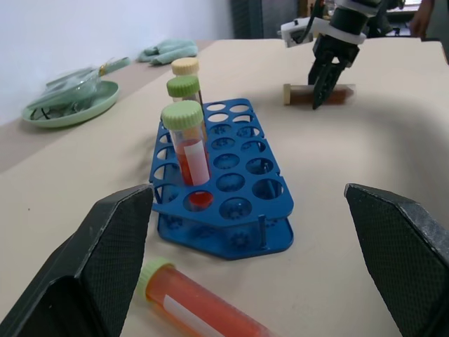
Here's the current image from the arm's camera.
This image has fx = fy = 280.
### Quick check: width of the green cap seen at <183, 115>?
3.3 cm

### Can you tell how far the green cap seen at <183, 115> is from the camera?
[A] 21.7 cm
[B] 34.4 cm
[A]

